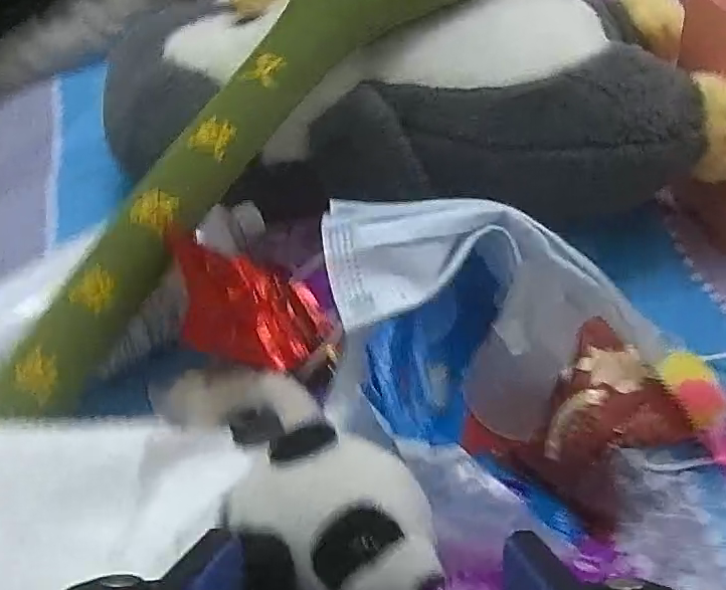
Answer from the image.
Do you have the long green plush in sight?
Yes.
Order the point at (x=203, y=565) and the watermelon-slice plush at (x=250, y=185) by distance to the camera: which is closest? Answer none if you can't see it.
none
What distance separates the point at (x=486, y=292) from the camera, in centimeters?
27.5 centimetres.
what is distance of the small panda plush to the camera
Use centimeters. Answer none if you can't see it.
18.2 centimetres.
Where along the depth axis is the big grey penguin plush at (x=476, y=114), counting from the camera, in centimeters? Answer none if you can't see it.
32.1 centimetres.
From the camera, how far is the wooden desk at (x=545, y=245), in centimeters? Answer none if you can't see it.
none
